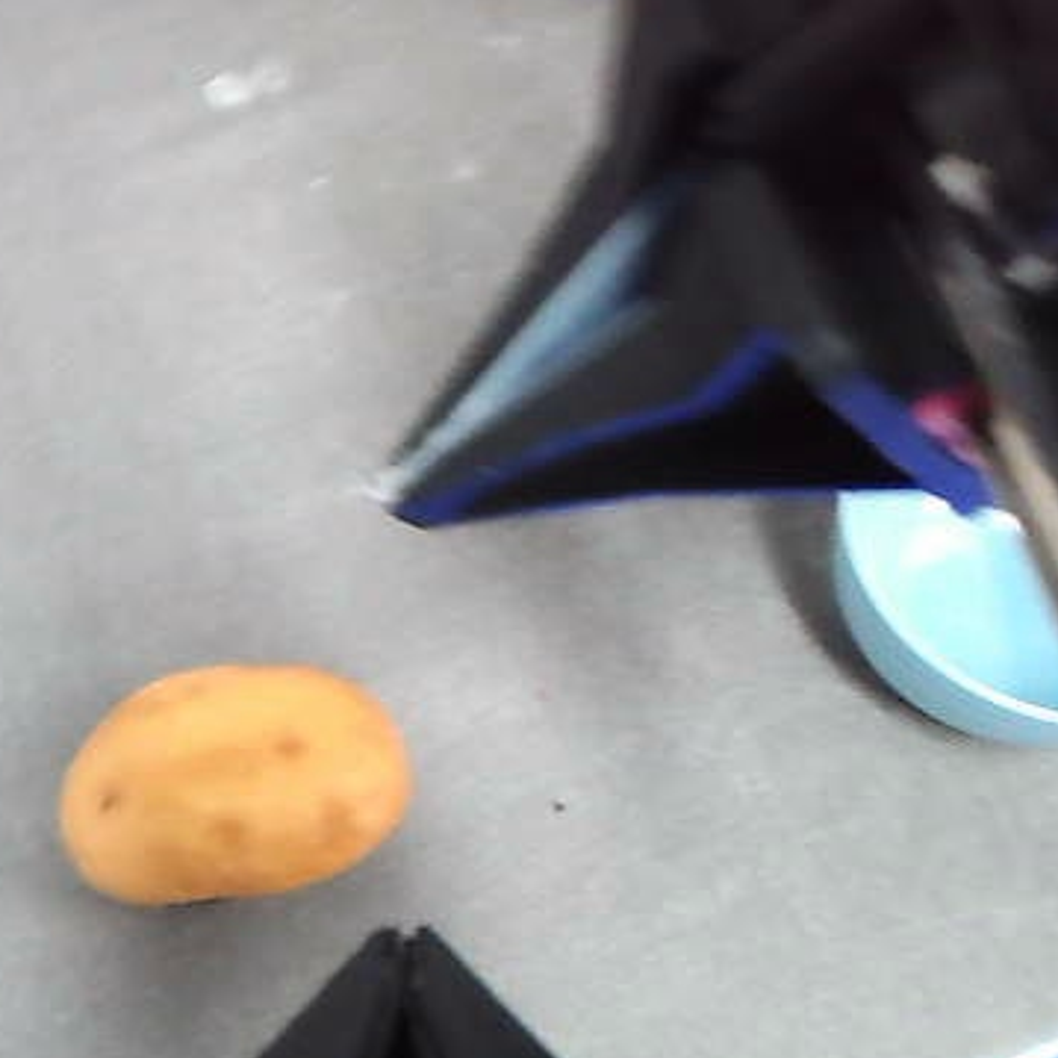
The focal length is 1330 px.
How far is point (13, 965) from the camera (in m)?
0.373
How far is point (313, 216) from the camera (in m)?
0.485
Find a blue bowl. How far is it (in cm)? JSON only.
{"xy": [947, 605], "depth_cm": 42.4}
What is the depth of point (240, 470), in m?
0.441
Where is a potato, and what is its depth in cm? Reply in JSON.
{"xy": [234, 782], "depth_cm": 33.4}
